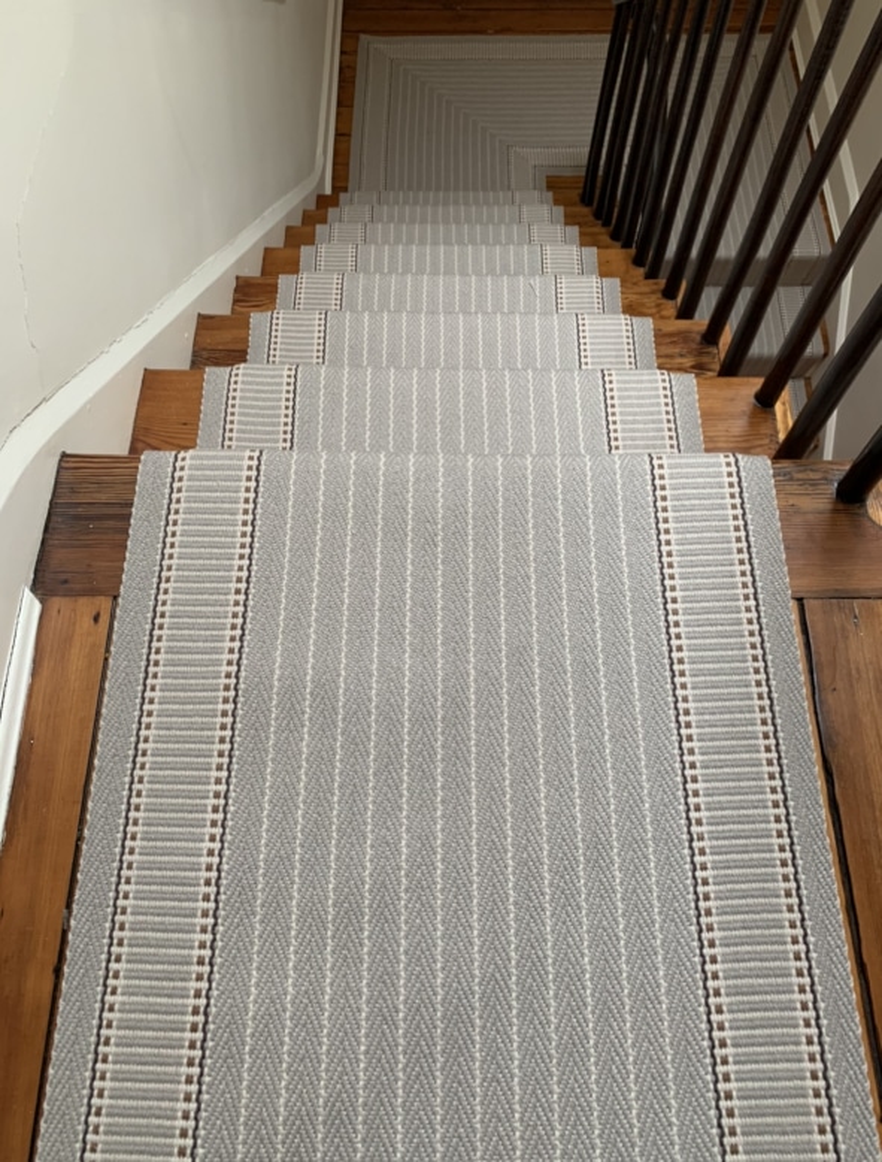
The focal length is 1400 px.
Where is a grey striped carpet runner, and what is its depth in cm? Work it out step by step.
Pixel: (449, 409)
Edges: (203, 409), (696, 414)
Size in the image = √((696 - 203)² + (414 - 409)²) = 493 px
Real size ≈ 62.9 cm
Depth = focal length × real size / size in the image = 1400 × 62.9 / 493 = 178.6 cm
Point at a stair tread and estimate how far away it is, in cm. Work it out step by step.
Pixel: (184, 409)
Edges: (139, 405), (775, 418)
Size in the image = √((775 - 139)² + (418 - 405)²) = 636 px
Real size ≈ 85.6 cm
Depth = focal length × real size / size in the image = 1400 × 85.6 / 636 = 188.4 cm
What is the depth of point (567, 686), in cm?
147.2
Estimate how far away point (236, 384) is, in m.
1.829
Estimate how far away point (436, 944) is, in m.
1.376
